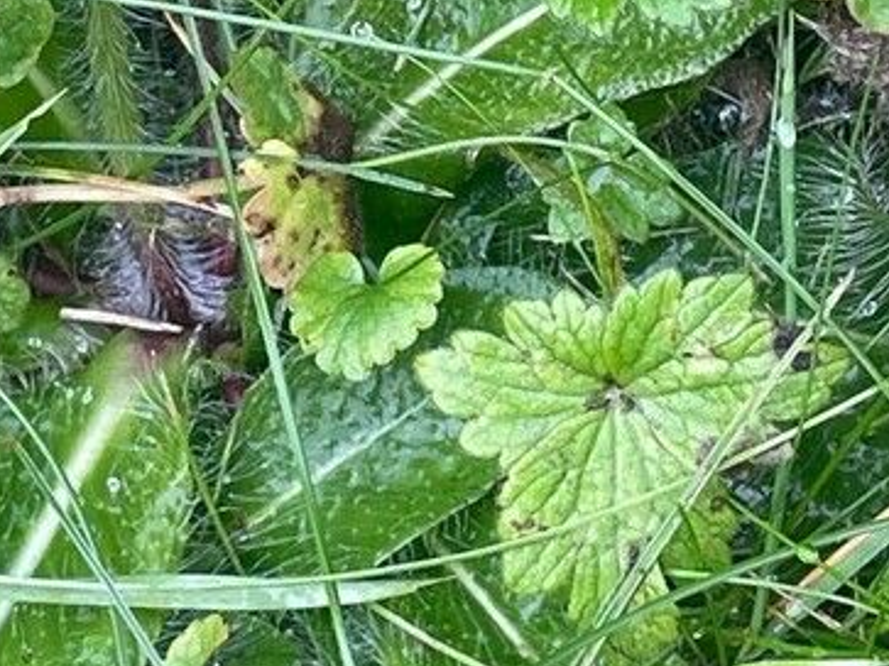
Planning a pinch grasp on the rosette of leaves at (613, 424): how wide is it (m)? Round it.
0.03 meters
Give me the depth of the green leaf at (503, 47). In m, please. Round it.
0.30 meters
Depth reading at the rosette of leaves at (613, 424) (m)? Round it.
0.28 meters
